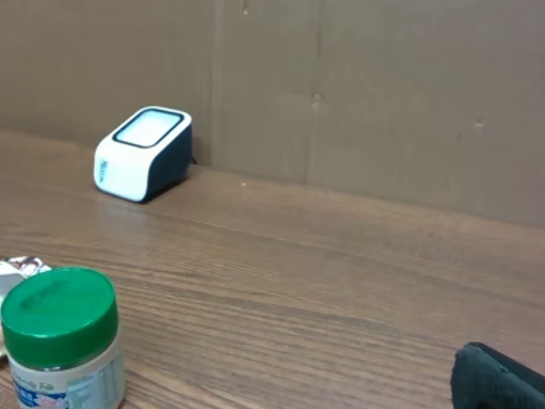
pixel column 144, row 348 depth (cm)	35.4
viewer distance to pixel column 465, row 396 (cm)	9.5
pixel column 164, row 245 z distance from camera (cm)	49.0
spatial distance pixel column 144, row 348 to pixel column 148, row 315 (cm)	3.9
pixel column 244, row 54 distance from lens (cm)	61.6
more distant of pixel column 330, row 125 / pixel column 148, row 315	pixel column 330, row 125
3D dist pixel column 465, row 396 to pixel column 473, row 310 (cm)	36.4
